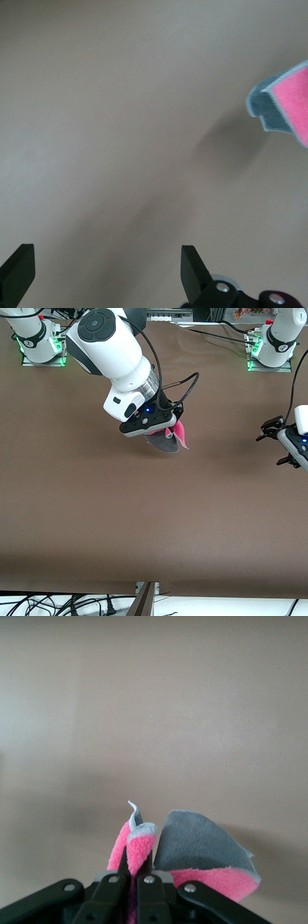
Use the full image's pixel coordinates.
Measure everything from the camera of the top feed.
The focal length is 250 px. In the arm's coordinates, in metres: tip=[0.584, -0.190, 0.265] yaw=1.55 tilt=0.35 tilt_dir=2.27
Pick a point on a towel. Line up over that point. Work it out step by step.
Towel: at (299, 106)
Going straight down, the gripper lands at: (77, 215)
Gap right in the image ≈ 0.236 m
Gap up in the image ≈ 0.134 m
Image right, in the arm's axes = (cos(yaw), sin(yaw)) = (cos(1.55), sin(1.55)) = (0.021, 1.000)
Image up, in the arm's axes = (-sin(yaw), cos(yaw)) = (-1.000, 0.021)
Move = gap right * image right + gap up * image up = 0.236 * (0.021, 1.000) + 0.134 * (-1.000, 0.021) = (-0.129, 0.239) m
Target = tip + move = (0.584, -0.190) + (-0.129, 0.239) = (0.455, 0.049) m
Length of the move = sqrt((-0.129)^2 + 0.239^2) = 0.272 m
Lined up already (within 0.02 m)? 0.272 >= 0.02, so no
